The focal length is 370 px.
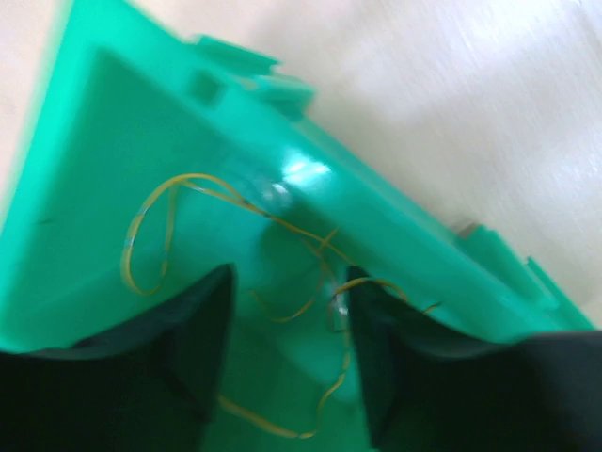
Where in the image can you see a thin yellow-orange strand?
[151,212]

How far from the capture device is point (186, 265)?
7.18 inches

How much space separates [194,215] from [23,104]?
0.340ft

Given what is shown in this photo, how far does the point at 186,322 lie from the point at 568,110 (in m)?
0.136

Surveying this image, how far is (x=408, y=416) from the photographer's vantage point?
0.212ft

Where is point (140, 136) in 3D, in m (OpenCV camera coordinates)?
(-0.051, -0.030, 0.114)

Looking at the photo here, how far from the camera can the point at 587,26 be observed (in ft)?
0.373

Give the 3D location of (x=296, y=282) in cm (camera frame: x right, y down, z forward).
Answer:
(-0.3, 2.3, 17.0)

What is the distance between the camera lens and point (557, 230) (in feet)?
0.440

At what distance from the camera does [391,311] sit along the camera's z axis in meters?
0.094

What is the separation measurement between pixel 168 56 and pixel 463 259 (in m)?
0.074

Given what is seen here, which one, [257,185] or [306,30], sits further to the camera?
[257,185]

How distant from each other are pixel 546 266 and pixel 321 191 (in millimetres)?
109

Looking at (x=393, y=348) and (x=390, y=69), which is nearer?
(x=393, y=348)

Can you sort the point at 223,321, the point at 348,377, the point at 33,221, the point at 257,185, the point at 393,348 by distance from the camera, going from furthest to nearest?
the point at 348,377 → the point at 257,185 → the point at 223,321 → the point at 33,221 → the point at 393,348

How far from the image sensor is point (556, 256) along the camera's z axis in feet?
0.450

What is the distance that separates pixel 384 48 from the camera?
130mm

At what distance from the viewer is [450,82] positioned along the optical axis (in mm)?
128
